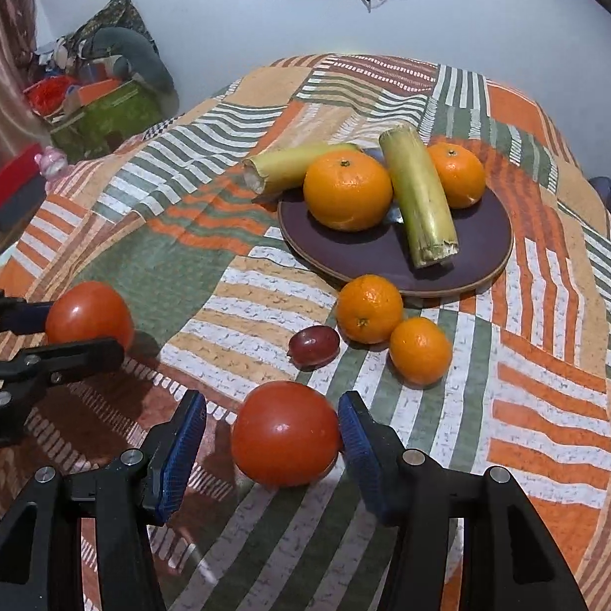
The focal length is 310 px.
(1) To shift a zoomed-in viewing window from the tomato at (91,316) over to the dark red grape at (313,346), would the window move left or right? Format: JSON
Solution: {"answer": "right"}
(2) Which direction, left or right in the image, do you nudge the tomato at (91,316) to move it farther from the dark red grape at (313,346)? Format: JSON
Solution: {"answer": "left"}
